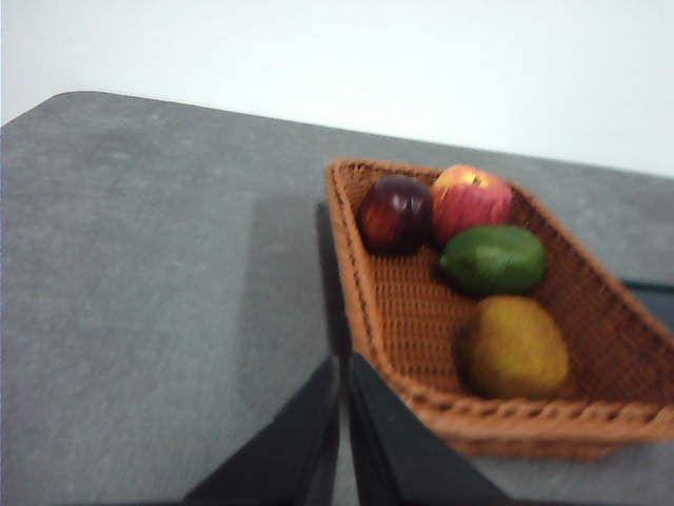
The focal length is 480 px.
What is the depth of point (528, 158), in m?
0.77
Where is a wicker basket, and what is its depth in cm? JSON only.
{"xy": [363, 306], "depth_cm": 25.2}
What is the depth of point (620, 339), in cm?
30.0
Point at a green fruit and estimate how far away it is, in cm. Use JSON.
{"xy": [493, 259], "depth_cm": 34.8}
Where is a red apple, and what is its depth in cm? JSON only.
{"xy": [470, 201], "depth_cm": 38.7}
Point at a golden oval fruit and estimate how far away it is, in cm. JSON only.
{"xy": [515, 347], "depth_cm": 26.3}
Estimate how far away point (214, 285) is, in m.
0.34
